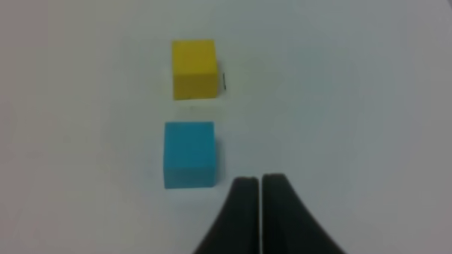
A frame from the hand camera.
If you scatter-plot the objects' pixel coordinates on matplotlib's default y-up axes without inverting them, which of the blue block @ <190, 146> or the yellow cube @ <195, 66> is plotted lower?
The yellow cube

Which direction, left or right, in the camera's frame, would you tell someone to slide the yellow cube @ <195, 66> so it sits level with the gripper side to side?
Right

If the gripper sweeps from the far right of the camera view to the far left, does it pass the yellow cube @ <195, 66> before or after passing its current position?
After

